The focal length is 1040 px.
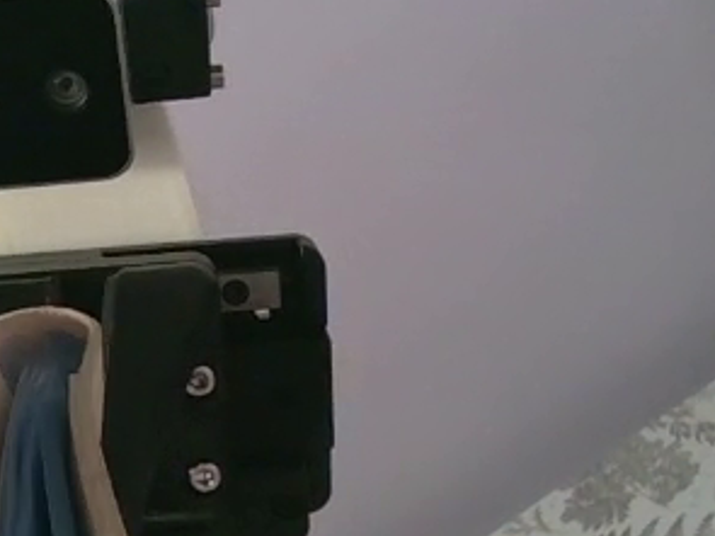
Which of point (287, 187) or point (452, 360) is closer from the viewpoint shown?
point (287, 187)

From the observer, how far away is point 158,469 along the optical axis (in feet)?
0.67

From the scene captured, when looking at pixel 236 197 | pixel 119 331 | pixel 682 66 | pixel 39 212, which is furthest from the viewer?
pixel 682 66

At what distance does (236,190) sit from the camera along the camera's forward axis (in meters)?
0.81

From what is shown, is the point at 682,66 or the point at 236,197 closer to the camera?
the point at 236,197

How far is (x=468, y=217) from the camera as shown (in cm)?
87.5

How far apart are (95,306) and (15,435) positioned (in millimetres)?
100

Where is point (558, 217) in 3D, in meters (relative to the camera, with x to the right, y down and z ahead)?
(0.154, -0.038, 0.900)

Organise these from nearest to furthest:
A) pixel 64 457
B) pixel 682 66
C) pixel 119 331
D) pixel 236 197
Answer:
pixel 64 457
pixel 119 331
pixel 236 197
pixel 682 66

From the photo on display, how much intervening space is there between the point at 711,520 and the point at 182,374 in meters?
0.69

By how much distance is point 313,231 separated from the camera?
2.742 ft

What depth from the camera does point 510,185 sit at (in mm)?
880

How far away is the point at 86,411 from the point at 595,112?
80.8cm

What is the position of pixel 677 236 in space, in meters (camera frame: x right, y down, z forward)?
(0.253, -0.022, 0.939)

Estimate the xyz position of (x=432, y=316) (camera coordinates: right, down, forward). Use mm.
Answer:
(57, 41, 887)

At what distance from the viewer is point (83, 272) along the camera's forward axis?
20.7cm

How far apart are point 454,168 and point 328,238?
4.37 inches

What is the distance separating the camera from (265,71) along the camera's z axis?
79.2 centimetres

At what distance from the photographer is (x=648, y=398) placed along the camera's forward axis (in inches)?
38.26

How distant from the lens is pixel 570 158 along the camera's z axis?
891mm

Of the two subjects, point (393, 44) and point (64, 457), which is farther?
point (393, 44)

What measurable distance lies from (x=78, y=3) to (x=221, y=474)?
0.10m

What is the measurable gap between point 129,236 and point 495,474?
0.76m
